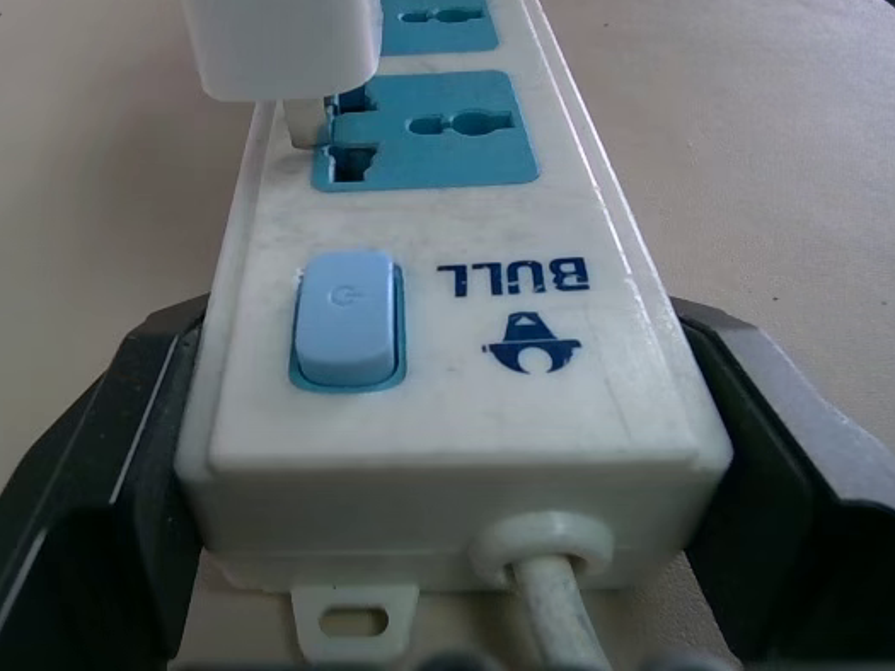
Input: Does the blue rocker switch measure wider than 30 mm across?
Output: no
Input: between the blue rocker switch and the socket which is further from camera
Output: socket
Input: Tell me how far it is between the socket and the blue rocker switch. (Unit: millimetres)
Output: 48
